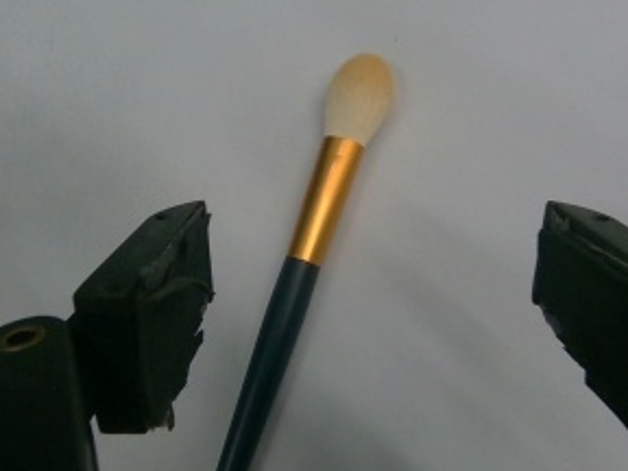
1. gripper aperture needed for the gold ferrule?
(A) 0.040 metres
(B) 0.013 metres
(C) 0.023 metres
B
2. How much length does the gold ferrule have?
(A) 0.046 metres
(B) 0.066 metres
A
3. What's the depth to the brush handle?
(A) 0.079 metres
(B) 0.154 metres
(C) 0.299 metres
B
